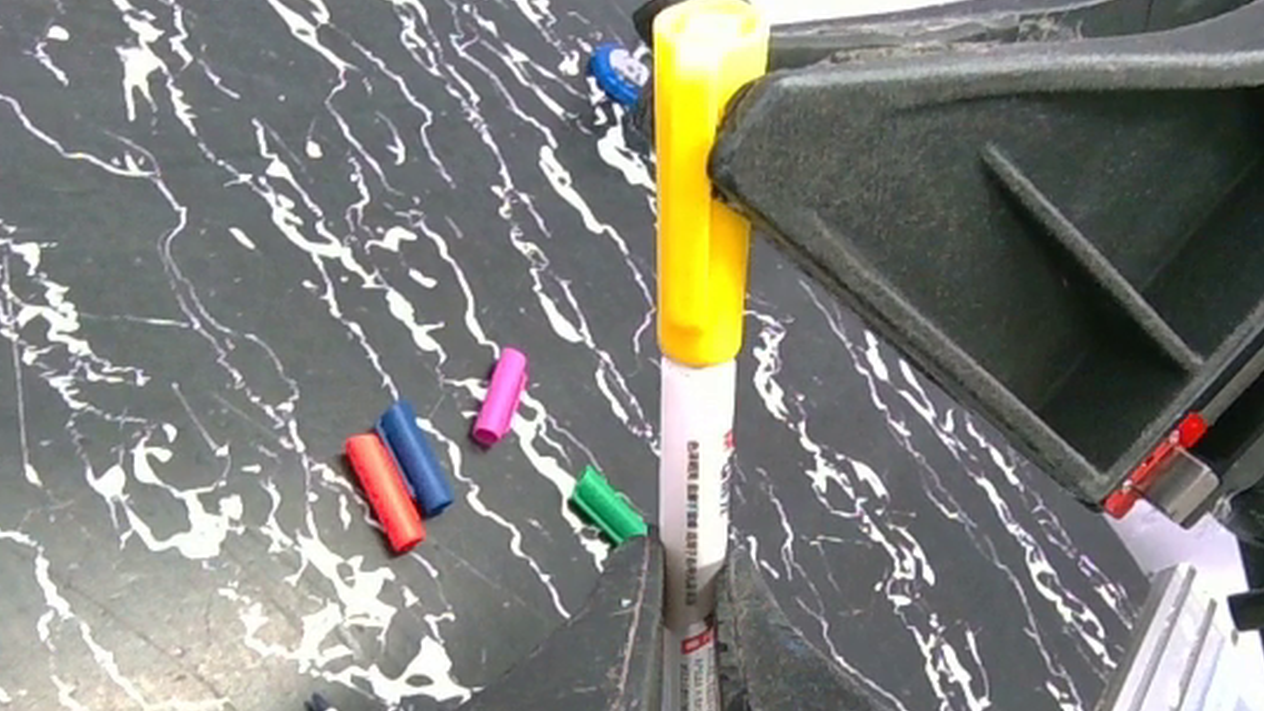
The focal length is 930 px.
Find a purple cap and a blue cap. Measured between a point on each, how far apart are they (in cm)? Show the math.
Purple cap: pixel (495, 413), depth ≈ 36.2 cm
Blue cap: pixel (615, 69), depth ≈ 51.7 cm
Difference in the image plane ≈ 20.2 cm
Depth difference = 51.7 − 36.2 = 15.5 cm
Total distance = √(difference in the image plane² + depth difference²) = √(20.2² + 15.5²) = 25.5 cm
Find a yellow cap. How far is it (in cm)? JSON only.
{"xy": [709, 36], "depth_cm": 9.7}
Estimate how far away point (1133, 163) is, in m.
0.125
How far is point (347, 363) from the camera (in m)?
0.341
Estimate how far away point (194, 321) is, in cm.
31.1
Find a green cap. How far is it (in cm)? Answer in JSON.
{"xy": [610, 512], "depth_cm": 37.5}
